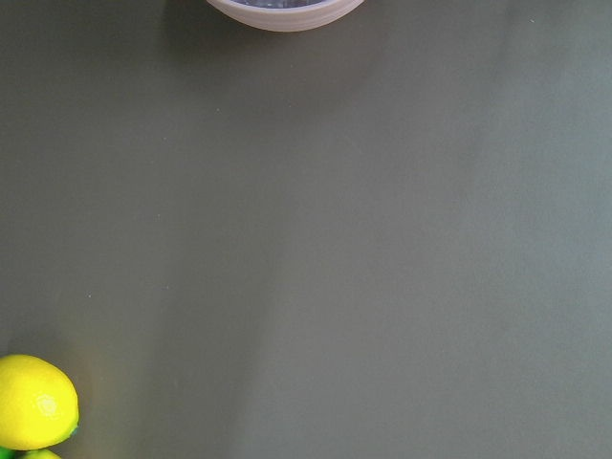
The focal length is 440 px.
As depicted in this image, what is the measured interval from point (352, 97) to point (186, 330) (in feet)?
0.835

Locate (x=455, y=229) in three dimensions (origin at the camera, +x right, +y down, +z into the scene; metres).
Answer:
(0.129, 0.002, 0.384)

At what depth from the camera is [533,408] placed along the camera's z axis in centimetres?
37.5

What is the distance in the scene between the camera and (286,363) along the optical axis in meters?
0.387

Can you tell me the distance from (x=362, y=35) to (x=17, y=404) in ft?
1.379

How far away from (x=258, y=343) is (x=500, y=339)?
209 millimetres

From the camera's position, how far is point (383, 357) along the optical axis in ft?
1.257

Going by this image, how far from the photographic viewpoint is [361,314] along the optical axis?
0.386 metres

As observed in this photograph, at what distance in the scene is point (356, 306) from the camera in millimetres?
386

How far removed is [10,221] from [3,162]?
0.182 ft

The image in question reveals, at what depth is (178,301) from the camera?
1.293 ft

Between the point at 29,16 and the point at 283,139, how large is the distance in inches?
10.53

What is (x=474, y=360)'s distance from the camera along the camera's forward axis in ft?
1.244

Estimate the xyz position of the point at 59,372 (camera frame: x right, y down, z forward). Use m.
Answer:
(-0.214, 0.125, 0.382)

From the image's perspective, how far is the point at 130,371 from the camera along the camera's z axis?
1.292 ft

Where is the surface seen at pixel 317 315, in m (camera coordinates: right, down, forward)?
(0.009, 0.076, 0.388)

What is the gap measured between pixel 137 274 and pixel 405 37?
32.0 centimetres

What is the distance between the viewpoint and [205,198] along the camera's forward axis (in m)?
0.397
